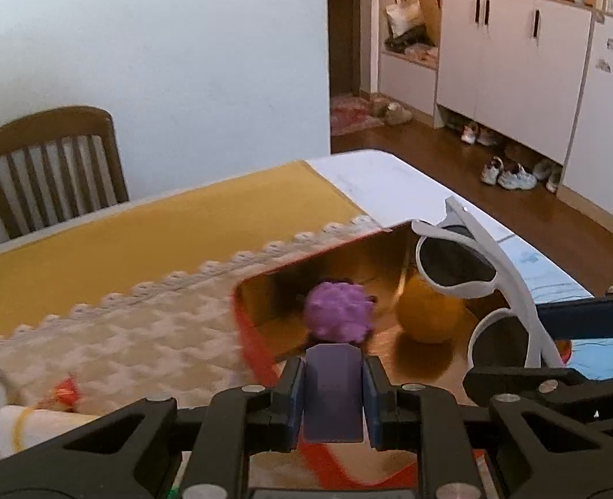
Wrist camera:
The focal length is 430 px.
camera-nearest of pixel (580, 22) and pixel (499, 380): pixel (499, 380)
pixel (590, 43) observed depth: 143.2 centimeters
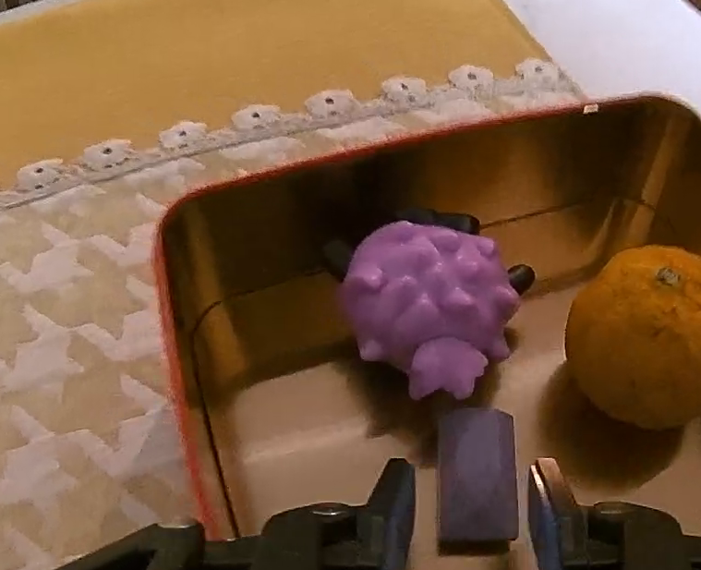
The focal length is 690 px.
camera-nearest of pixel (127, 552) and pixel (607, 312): pixel (127, 552)
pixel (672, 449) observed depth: 20.0 centimeters
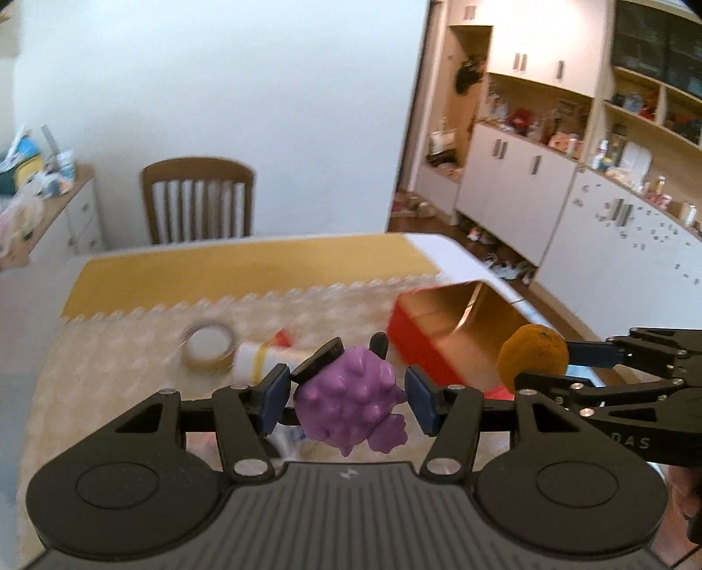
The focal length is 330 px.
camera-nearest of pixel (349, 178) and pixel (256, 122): pixel (256, 122)
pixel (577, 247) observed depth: 168.9 centimeters
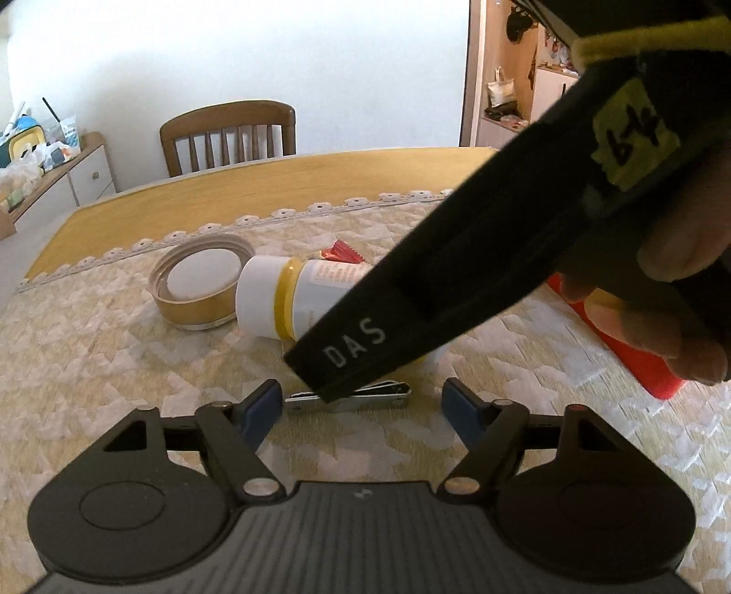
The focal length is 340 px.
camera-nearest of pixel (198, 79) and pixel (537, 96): pixel (198, 79)
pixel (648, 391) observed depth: 15.2 centimeters
